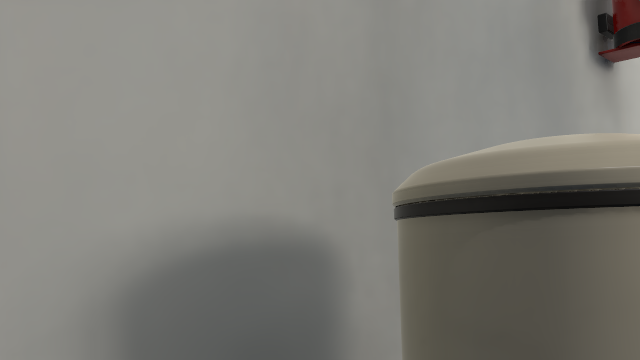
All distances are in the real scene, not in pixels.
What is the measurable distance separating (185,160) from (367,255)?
10.11 inches

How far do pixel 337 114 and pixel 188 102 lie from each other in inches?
7.64

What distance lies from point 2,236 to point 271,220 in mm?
245

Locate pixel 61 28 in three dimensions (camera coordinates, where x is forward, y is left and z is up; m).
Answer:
(0.458, 0.198, 0.116)

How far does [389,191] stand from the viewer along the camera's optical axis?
0.72 m

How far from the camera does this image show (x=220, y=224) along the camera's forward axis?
21.46 inches

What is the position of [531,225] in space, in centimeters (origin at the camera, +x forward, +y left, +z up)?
(32.1, -11.4, -2.4)

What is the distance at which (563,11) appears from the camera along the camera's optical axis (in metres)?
1.15

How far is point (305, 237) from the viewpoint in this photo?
0.62 meters

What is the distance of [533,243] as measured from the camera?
12.57 inches

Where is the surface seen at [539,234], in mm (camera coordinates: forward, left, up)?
(318, -117, -29)

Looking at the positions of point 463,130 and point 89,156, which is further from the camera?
point 463,130

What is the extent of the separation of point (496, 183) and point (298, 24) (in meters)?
0.37

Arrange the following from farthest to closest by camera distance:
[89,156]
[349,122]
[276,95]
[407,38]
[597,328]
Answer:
[407,38] > [349,122] > [276,95] > [89,156] > [597,328]

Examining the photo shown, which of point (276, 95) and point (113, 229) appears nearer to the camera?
point (113, 229)

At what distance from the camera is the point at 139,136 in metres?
0.50

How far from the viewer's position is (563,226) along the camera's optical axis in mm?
313

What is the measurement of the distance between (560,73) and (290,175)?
72.1 centimetres

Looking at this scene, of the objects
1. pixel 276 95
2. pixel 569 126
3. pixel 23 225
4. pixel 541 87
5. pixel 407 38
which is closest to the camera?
pixel 23 225

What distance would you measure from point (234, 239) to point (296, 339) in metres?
0.13

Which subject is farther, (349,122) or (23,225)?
(349,122)

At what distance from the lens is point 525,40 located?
1022mm

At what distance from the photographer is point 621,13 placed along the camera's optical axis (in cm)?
121.1
